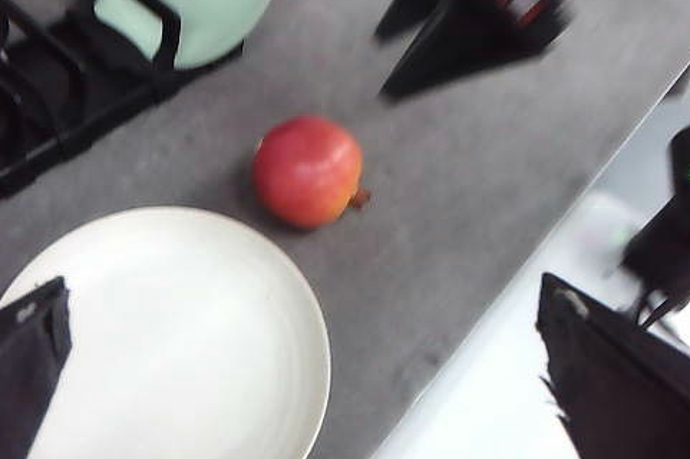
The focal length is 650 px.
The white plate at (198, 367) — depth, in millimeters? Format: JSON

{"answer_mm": 411}

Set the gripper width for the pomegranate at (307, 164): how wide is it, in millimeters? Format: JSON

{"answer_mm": 82}

